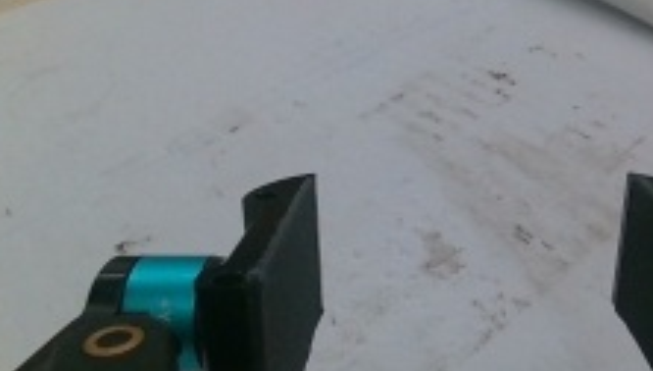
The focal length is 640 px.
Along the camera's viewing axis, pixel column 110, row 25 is 38.9 cm out.
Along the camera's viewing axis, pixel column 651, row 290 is 9.3 cm out.
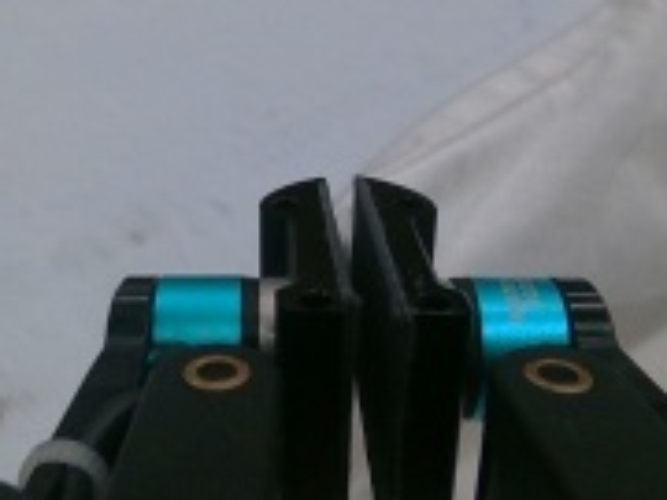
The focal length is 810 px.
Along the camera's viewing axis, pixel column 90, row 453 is 7.0 cm out.
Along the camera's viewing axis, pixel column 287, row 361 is 8.3 cm out.
